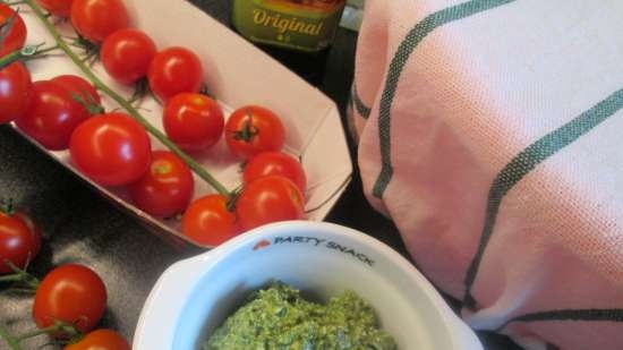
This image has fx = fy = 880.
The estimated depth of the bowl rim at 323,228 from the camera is 0.251 metres.
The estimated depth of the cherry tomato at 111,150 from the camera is 0.310 metres.
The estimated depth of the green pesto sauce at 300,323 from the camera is 0.254 metres.
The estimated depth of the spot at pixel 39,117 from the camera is 0.321 metres.
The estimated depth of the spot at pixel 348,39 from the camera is 0.394 metres.
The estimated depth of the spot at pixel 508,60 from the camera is 0.238 metres.
